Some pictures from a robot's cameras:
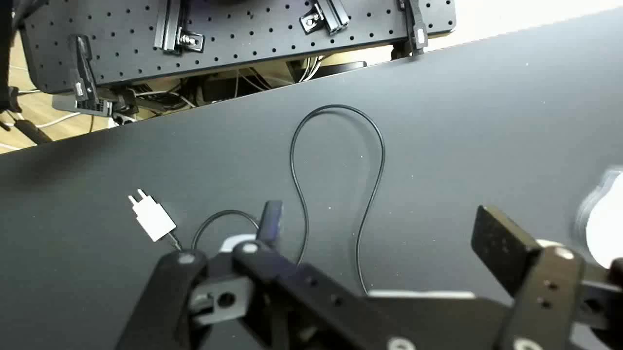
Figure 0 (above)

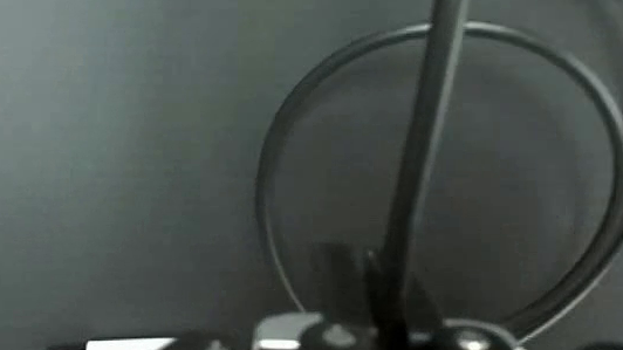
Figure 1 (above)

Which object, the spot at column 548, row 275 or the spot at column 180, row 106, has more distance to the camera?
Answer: The spot at column 548, row 275.
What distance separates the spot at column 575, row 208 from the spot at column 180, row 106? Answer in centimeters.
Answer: 15.4 cm.
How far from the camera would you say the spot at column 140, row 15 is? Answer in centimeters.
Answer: 28.8 cm.
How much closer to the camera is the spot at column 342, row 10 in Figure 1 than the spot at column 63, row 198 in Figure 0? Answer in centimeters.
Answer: 29.5 cm.
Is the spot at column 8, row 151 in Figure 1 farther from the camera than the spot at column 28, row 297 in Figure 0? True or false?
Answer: False.
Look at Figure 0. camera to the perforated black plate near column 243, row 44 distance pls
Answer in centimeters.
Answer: 54.6 cm.
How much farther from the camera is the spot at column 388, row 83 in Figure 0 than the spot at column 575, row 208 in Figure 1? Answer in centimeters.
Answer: 22.9 cm.
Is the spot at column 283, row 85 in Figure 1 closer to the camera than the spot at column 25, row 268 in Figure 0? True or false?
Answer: True.
